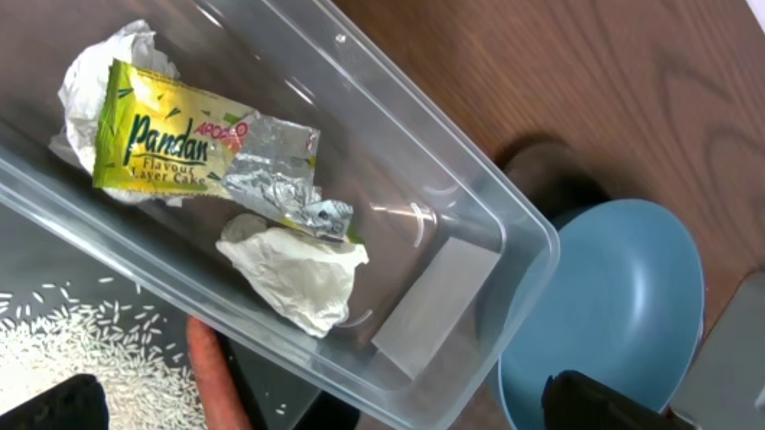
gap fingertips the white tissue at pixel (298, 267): 17 centimetres
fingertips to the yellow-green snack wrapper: 17 centimetres
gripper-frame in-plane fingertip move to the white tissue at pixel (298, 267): left by 1 centimetre, down by 6 centimetres
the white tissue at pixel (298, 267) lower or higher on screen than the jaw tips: higher
